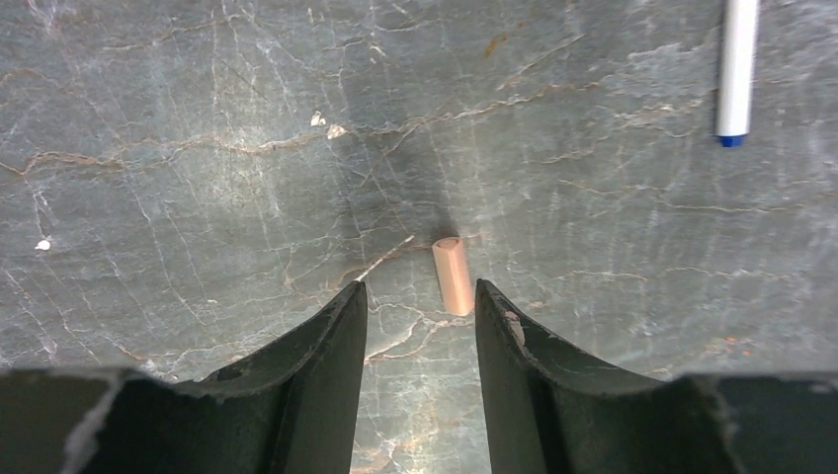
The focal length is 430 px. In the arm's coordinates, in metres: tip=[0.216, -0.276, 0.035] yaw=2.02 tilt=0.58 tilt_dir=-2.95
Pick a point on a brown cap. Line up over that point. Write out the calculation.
Brown cap: at (449, 251)
Spot straight below the gripper: (410, 264)
Error right in the image: about 0.014 m
Error up in the image: about 0.008 m
Image right, in the arm's axes = (cos(yaw), sin(yaw)) = (cos(2.02), sin(2.02)) = (-0.434, 0.901)
Image up, in the arm's axes = (-sin(yaw), cos(yaw)) = (-0.901, -0.434)
Move = error right * image right + error up * image up = 0.014 * (-0.434, 0.901) + 0.008 * (-0.901, -0.434) = (-0.013, 0.009) m
New position = tip + move = (0.216, -0.276) + (-0.013, 0.009) = (0.203, -0.267) m
Length of the move = sqrt((-0.013)^2 + 0.009^2) = 0.016 m
Already lined up (within 0.02 m)? 0.016 < 0.02, so yes
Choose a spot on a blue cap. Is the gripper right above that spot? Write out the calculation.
Blue cap: at (731, 142)
Spot straight below the gripper: (410, 264)
Error right in the image: about 0.128 m
Error up in the image: about 0.047 m
Image right, in the arm's axes = (cos(yaw), sin(yaw)) = (cos(2.02), sin(2.02)) = (-0.434, 0.901)
Image up, in the arm's axes = (-sin(yaw), cos(yaw)) = (-0.901, -0.434)
Move = error right * image right + error up * image up = 0.128 * (-0.434, 0.901) + 0.047 * (-0.901, -0.434) = (-0.098, 0.095) m
New position = tip + move = (0.216, -0.276) + (-0.098, 0.095) = (0.118, -0.181) m
Length of the move = sqrt((-0.098)^2 + 0.095^2) = 0.136 m
Lined up (within 0.02 m)? 0.136 >= 0.02, so no
